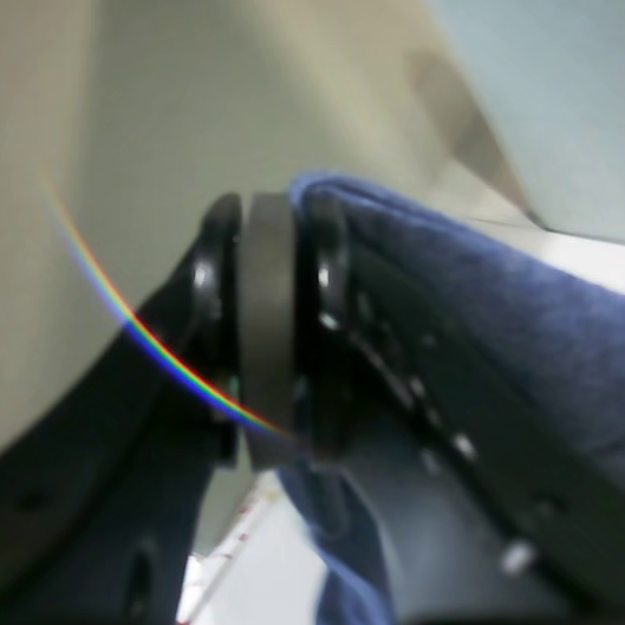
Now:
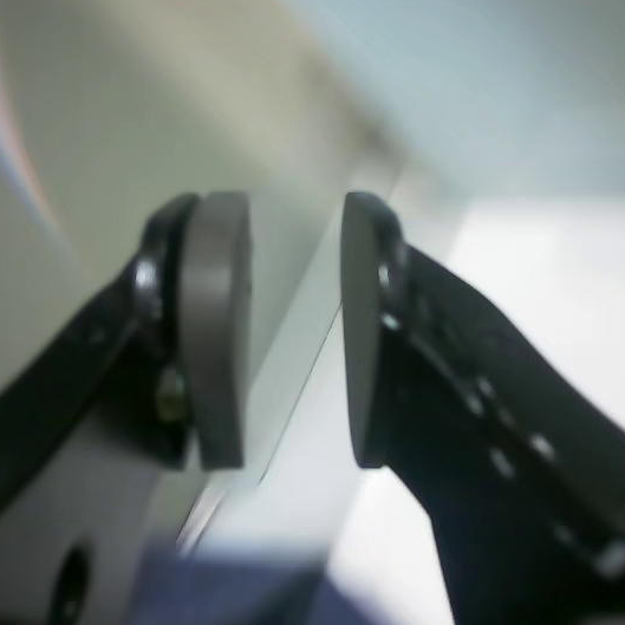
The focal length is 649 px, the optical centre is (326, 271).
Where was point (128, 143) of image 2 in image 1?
[247, 145]
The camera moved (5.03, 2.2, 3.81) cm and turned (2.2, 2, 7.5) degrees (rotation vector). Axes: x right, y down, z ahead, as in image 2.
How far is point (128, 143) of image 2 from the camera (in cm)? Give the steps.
In image 1: (247, 145)
Lens distortion: small
With the camera's turn undone = (247, 145) rotated by (-2.2, -2, -7.5) degrees = (210, 183)
Parallax in x = 210 - 128 = 82 px
Pixels from centre = 210 - 326 = -116 px
Depth = (focal length * move right - pixels from centre * move ahead) / parallax = (649 * 5.03 - (-116) * 3.81) / 82 = (3264.47 - (-441.96)) / 82 = 3706.43 / 82 = 45.2 cm
